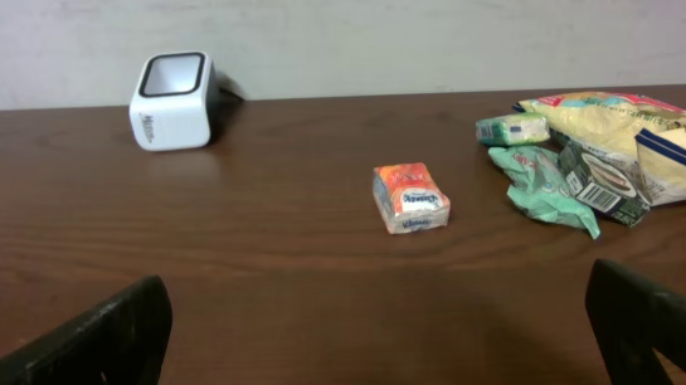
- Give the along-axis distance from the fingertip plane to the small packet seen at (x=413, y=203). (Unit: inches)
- 9.1 in more.
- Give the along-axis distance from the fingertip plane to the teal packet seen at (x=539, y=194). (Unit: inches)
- 9.8 in more.
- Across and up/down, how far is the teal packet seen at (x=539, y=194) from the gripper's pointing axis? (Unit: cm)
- The sideways and vertical offset from the gripper's axis to the teal packet seen at (x=539, y=194) is 15.1 cm to the right and 11.1 cm down.
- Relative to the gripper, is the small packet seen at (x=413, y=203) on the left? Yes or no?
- No
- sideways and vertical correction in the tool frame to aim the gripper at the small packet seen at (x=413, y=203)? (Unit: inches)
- Move 1.4 in to the right and 4.4 in down.
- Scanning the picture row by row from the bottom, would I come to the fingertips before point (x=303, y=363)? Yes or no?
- No.
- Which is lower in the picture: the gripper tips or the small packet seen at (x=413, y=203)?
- In the picture, the gripper tips appear lower than the small packet seen at (x=413, y=203).
